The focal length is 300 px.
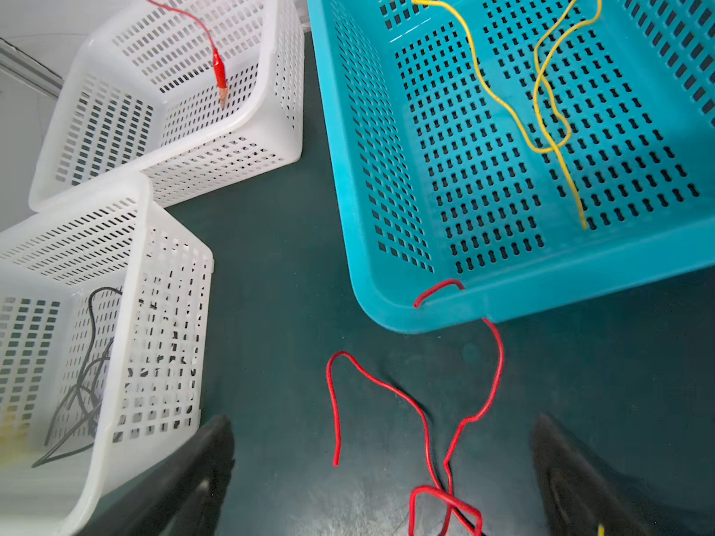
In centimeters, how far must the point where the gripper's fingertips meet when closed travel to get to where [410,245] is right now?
14.1

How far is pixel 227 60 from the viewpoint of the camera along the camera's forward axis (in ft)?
1.470

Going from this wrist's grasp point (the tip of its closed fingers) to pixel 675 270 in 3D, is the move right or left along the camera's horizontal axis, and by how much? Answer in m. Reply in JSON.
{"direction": "right", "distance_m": 0.114}

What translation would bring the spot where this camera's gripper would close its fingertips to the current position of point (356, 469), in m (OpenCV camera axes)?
(-0.006, 0.100, 0.145)

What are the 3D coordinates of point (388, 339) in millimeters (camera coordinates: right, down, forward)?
(28, 57, 256)

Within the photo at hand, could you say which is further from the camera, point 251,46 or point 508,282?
point 251,46

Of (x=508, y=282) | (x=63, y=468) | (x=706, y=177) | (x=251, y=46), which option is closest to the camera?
(x=508, y=282)

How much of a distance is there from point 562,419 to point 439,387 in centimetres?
8.1

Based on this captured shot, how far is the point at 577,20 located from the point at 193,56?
1.592ft

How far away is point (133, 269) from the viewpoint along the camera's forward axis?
254mm

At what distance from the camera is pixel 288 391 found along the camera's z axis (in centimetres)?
28.5

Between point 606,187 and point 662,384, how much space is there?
0.127m

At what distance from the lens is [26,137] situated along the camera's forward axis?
59.6cm

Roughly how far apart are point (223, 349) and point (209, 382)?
0.108 ft

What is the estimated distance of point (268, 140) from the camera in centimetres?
29.9

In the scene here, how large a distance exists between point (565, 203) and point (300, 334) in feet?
0.817

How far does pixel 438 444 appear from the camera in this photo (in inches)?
8.63

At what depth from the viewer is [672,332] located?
174 mm

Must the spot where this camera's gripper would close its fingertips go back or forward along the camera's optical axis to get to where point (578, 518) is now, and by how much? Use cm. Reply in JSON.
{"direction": "back", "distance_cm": 2.9}

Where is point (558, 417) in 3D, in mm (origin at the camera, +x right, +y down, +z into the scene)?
(132, 92, 191)

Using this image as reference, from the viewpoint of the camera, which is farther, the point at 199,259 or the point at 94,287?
the point at 94,287

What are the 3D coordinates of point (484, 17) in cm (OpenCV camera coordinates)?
(12.9, -23.8, 28.9)

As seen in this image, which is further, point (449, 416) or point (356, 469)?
point (356, 469)

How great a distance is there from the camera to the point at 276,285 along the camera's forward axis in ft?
1.058

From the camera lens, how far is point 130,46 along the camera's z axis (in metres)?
0.447

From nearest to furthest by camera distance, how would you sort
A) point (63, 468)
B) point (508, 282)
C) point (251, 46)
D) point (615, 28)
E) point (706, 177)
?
point (508, 282) < point (706, 177) < point (615, 28) < point (63, 468) < point (251, 46)

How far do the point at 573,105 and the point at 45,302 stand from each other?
2.188 ft
